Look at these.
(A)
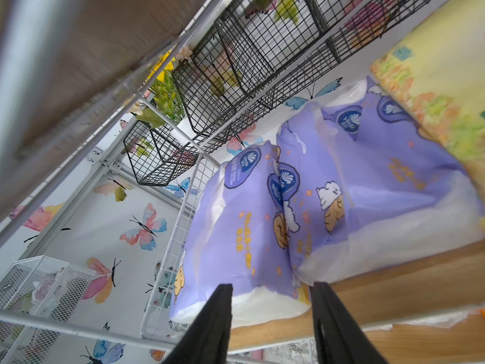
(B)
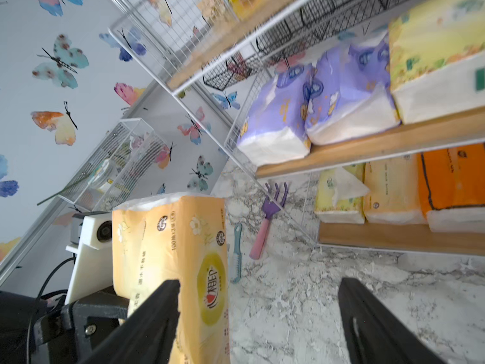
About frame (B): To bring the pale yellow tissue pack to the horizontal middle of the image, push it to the right.
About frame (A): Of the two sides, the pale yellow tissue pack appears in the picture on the right.
